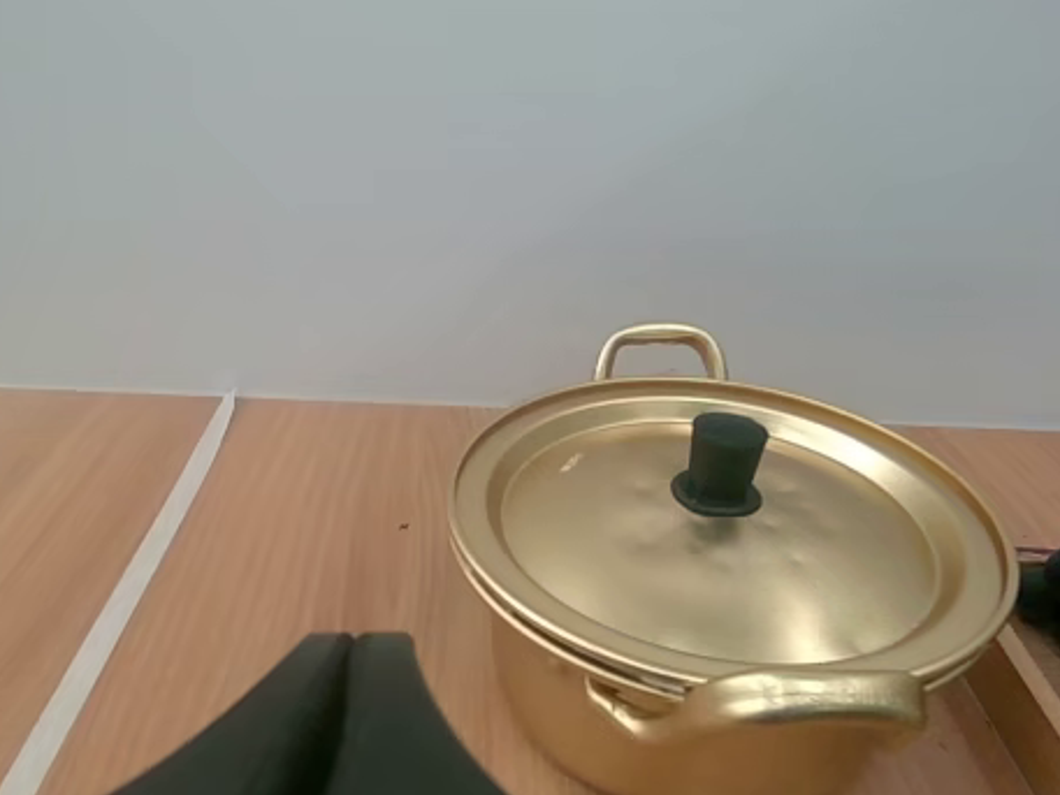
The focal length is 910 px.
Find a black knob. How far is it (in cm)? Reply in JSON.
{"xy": [720, 464], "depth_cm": 27.1}
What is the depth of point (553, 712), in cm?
26.5
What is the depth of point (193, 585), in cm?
36.5
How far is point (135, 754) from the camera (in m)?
0.288
